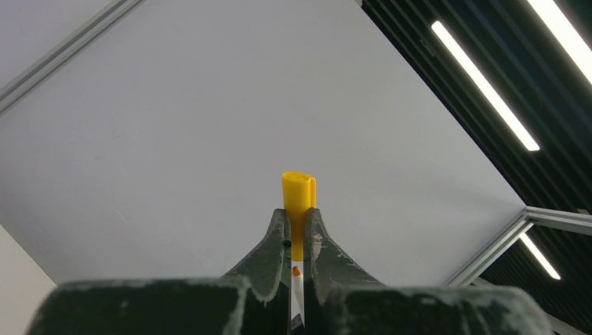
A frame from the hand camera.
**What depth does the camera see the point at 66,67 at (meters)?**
The point at 66,67 sits about 0.791 m away.

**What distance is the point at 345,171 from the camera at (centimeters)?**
The camera is 82.3 cm from the point at 345,171.

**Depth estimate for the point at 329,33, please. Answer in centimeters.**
The camera is 82.6 cm from the point at 329,33.

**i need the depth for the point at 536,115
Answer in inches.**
I'd estimate 87.3 in.

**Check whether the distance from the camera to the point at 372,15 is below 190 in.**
Yep.

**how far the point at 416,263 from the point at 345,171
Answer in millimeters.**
293 mm or so.

